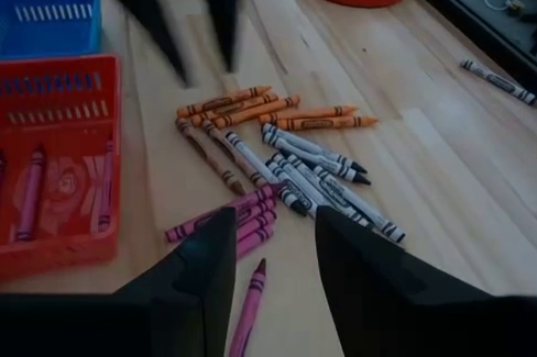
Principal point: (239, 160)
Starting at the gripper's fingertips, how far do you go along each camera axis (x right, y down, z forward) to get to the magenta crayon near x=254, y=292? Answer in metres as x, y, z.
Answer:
[-0.004, 0.060, 0.104]
